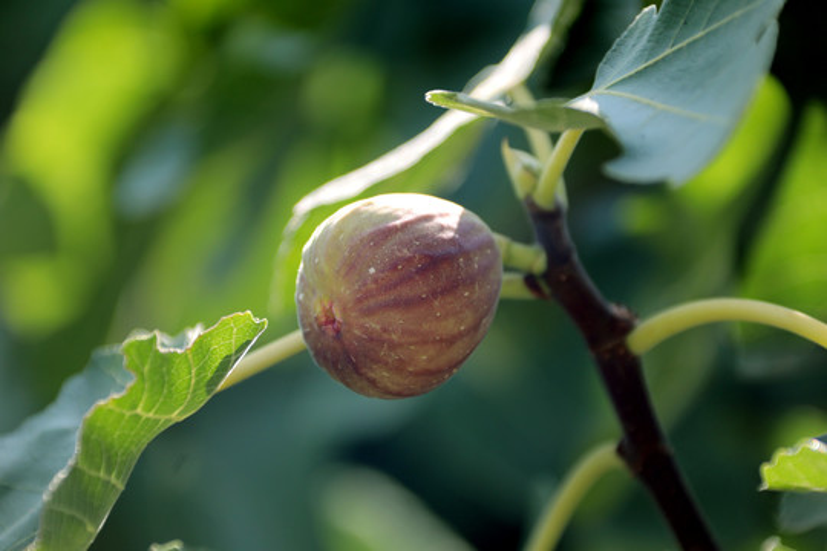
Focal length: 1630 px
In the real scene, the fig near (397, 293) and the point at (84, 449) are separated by 2.8 inches, point to point.
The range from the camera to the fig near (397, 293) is 13.3 inches.
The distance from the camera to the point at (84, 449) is 13.0 inches.
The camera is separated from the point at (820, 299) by 19.4 inches.
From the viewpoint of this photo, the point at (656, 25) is 13.6 inches away.
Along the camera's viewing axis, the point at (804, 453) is 12.8 inches out.
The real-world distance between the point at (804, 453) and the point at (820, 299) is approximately 6.9 inches.
